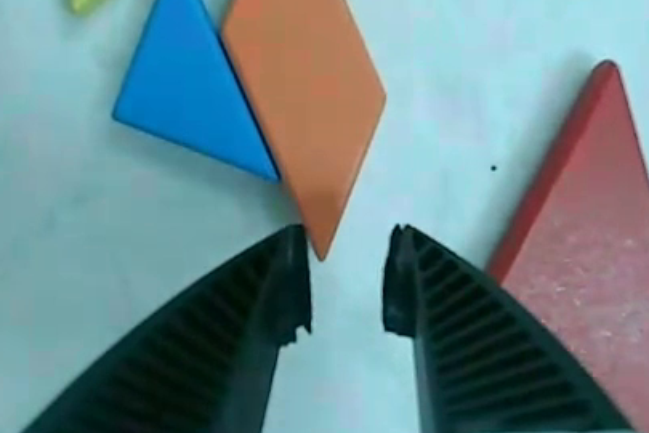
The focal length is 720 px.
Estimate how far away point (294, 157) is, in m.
0.136
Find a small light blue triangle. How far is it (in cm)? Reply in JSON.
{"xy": [181, 93], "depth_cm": 13.5}
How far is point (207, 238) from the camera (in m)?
0.143
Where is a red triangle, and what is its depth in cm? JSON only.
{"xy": [584, 257], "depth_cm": 13.9}
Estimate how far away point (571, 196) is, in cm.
13.9
